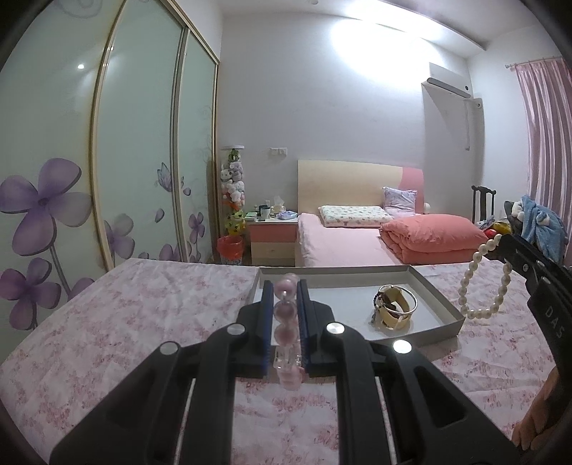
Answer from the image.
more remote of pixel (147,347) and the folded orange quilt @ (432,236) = The folded orange quilt @ (432,236).
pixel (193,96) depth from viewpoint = 150.8 cm.
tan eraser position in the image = Tan eraser not found.
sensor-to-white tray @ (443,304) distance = 29.2 cm.
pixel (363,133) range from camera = 209.6 cm.
